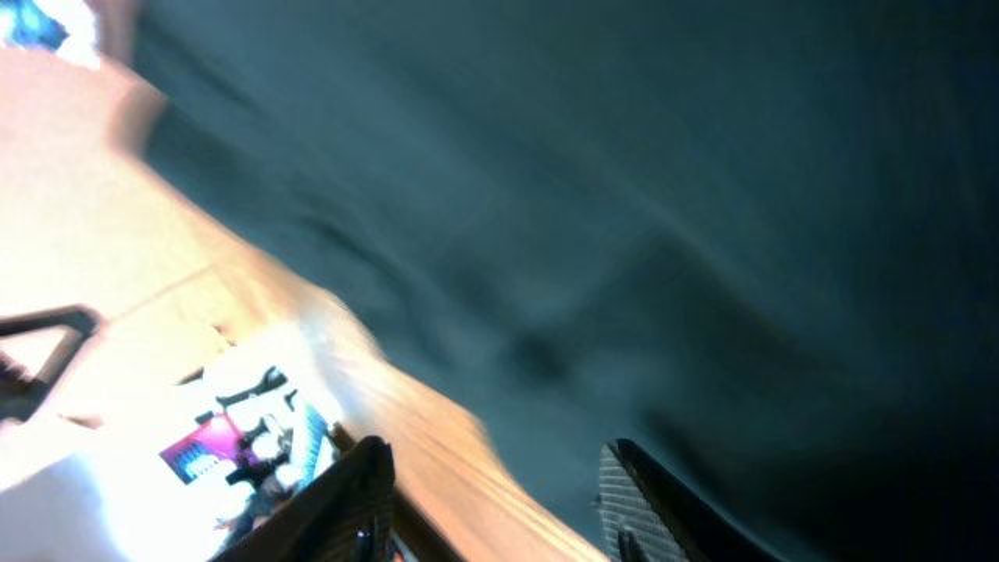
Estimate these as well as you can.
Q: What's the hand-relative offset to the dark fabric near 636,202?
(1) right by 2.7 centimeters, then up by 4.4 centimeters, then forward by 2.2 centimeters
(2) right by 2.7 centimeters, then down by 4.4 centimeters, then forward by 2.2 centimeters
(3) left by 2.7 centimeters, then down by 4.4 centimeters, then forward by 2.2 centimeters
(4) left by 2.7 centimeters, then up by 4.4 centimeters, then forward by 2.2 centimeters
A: 1
